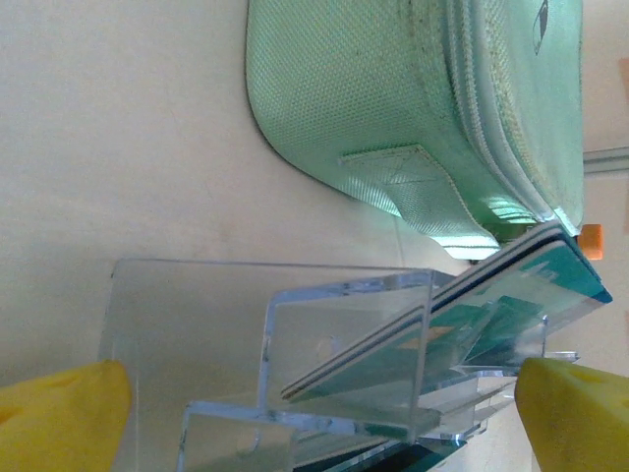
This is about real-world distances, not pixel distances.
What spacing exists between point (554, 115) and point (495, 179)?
0.383ft

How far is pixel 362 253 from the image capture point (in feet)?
0.713

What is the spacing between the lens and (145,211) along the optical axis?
0.121 m

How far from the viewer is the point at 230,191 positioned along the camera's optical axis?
14.7 centimetres

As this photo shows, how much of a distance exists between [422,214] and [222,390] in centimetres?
11.7

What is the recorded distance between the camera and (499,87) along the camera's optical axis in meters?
0.108

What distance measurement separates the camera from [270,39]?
0.142m

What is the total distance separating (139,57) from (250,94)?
0.042 m

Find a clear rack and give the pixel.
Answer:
(266, 325)

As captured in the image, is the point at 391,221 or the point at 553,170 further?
the point at 391,221

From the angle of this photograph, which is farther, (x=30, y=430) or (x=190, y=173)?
(x=190, y=173)

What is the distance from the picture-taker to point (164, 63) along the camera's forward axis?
0.417ft

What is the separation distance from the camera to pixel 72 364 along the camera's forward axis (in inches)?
4.11

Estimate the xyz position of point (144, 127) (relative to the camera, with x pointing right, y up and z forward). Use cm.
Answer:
(-5.4, 3.4, 12.2)

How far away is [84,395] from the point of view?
7.9cm

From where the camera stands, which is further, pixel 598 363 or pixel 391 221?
pixel 598 363

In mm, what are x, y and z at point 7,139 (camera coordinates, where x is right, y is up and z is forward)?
(-76, 24, 95)

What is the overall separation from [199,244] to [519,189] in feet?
0.405
